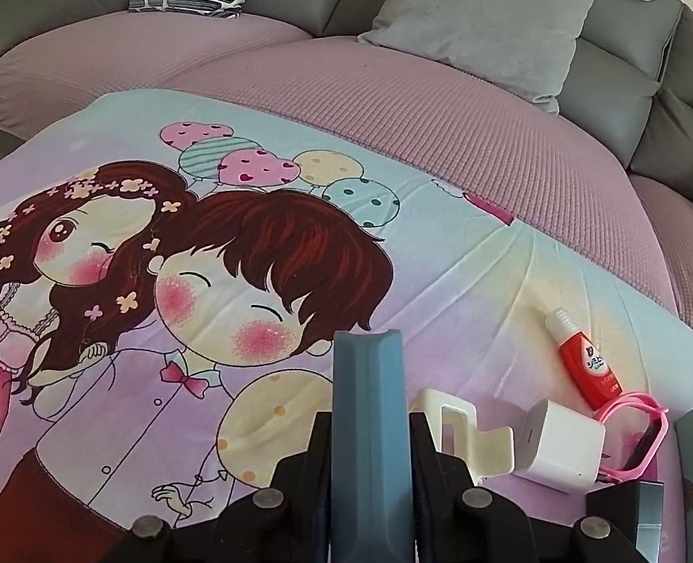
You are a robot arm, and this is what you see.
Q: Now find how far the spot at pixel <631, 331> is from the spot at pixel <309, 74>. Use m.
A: 0.488 metres
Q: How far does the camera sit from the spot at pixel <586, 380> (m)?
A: 0.212 metres
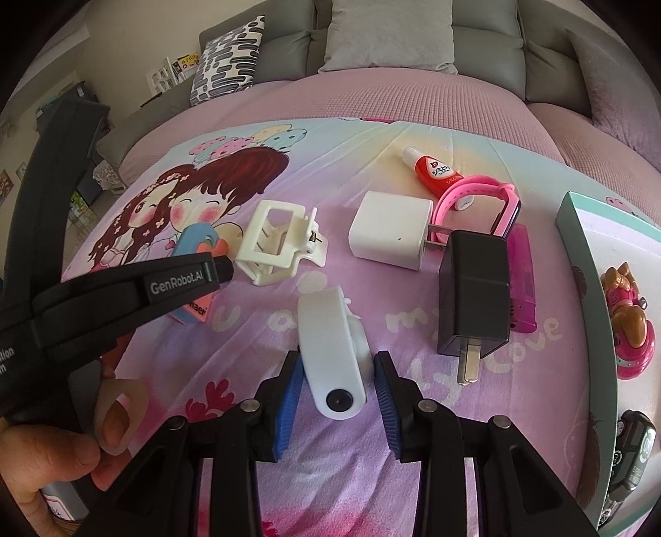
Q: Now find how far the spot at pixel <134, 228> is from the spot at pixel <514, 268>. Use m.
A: 0.386 metres
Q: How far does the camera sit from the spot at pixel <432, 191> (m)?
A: 0.174 metres
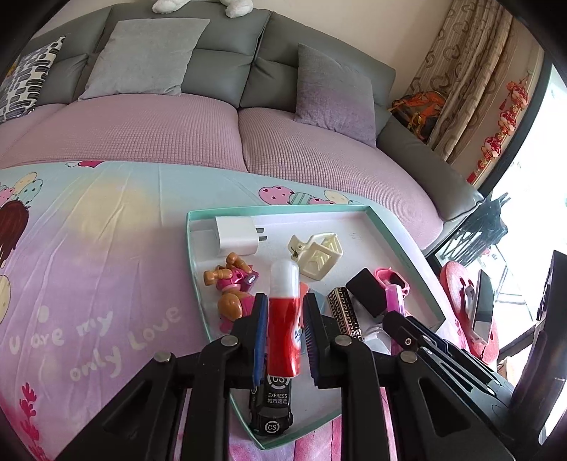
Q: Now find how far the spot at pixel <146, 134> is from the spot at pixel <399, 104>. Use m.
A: 1.391 metres
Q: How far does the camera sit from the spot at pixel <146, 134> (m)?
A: 0.336 metres
